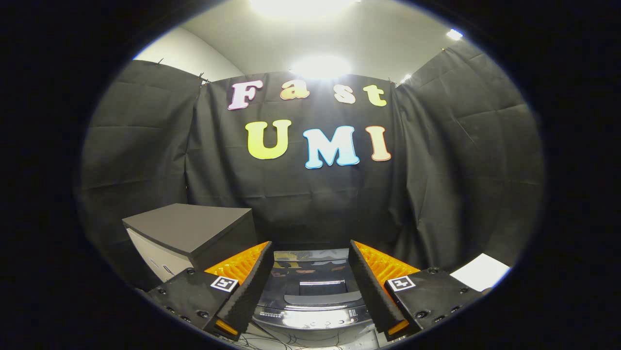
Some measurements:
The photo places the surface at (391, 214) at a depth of 42.6 inches.
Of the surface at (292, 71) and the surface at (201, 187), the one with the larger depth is the surface at (292, 71).
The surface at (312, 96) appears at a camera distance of 40.9 inches.
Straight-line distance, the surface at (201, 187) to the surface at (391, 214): 54.9 inches.
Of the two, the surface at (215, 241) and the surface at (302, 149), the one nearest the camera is the surface at (215, 241).
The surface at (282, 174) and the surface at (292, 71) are 41.2 inches apart.
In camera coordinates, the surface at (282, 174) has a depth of 40.2 inches.
